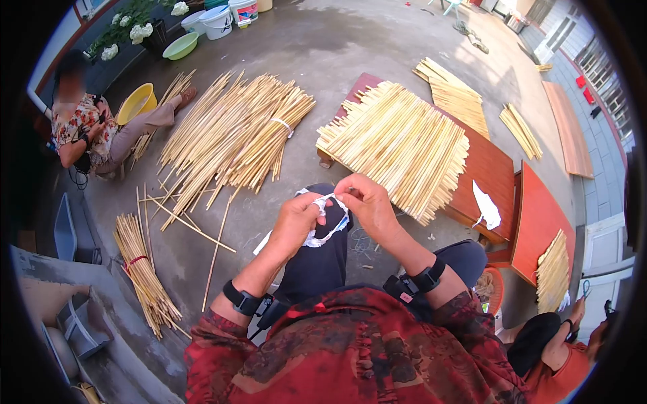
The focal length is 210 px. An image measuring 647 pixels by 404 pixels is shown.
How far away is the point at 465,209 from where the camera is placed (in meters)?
0.640

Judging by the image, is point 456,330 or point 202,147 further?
point 202,147

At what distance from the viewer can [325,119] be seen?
0.939 meters

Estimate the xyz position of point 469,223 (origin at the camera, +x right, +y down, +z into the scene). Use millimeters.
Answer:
(568, 90, 661)

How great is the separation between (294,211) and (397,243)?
6.33 inches

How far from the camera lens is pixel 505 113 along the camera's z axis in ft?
3.285

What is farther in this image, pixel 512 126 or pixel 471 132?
pixel 512 126

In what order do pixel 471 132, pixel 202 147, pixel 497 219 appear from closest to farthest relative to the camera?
pixel 497 219 < pixel 471 132 < pixel 202 147

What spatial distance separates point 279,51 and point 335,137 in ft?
3.135

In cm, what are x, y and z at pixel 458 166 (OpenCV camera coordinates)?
(51.7, -13.0, 67.3)

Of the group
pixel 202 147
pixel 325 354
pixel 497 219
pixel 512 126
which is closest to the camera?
pixel 325 354

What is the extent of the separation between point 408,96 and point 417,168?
34.1 cm

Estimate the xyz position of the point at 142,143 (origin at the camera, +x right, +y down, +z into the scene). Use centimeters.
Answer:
(-111.7, -35.1, 86.8)

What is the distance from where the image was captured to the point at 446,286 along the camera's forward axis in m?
0.264

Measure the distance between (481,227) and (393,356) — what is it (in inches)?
29.12

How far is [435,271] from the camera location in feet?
0.899

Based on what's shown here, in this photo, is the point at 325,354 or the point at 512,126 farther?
the point at 512,126

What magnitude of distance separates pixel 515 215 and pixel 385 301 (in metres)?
0.779

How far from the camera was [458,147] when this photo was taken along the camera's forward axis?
2.265 ft

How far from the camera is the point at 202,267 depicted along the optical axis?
753mm

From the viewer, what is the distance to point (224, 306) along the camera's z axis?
0.845ft

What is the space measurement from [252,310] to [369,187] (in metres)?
0.261

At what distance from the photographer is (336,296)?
38.3cm
